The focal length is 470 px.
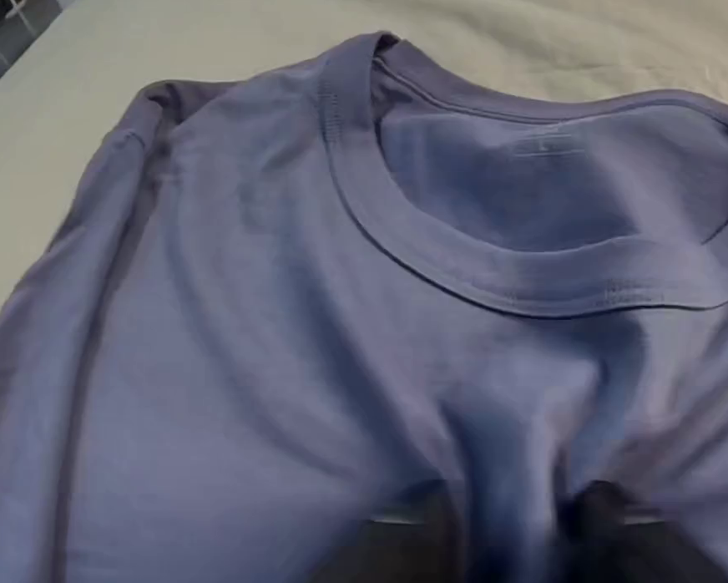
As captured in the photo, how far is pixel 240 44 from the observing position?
270 mm

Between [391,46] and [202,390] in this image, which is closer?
[202,390]

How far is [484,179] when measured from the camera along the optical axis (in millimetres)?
171

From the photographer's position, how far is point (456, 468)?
0.133 meters

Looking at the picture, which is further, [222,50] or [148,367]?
[222,50]

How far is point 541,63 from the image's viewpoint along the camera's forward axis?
0.178 metres

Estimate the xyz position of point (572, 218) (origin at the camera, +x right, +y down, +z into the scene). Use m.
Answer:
(0.070, -0.026, 0.150)

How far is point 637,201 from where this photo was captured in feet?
0.460

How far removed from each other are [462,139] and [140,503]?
0.193 meters

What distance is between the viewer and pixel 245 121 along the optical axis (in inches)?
8.91

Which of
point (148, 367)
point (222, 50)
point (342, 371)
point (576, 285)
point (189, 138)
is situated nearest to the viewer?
point (576, 285)

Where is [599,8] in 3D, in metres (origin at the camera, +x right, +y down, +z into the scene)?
(0.107, -0.143, 0.188)

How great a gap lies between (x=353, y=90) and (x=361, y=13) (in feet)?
0.251

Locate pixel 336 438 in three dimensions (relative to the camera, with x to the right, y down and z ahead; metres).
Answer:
(-0.011, 0.048, 0.154)

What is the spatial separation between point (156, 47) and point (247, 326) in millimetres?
271

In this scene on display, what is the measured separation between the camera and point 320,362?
0.165 meters

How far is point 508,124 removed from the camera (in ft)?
0.598

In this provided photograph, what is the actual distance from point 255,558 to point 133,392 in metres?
0.085

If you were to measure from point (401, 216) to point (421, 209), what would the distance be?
1.1cm

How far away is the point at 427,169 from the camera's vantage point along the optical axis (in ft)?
0.606

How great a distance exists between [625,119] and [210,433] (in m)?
0.201

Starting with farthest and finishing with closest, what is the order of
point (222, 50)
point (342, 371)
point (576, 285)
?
point (222, 50) → point (342, 371) → point (576, 285)

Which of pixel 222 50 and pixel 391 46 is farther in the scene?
pixel 222 50
